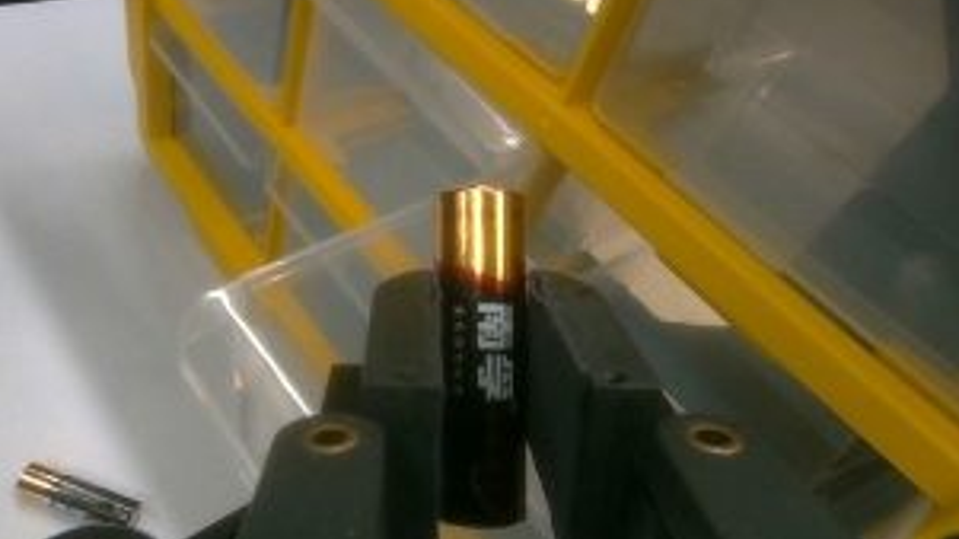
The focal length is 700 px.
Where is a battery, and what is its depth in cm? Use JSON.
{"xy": [479, 221], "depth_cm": 9.4}
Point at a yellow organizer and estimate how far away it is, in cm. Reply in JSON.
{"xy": [626, 17], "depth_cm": 16.1}
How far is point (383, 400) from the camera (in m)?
0.072
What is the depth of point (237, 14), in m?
0.301
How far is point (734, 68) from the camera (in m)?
0.149
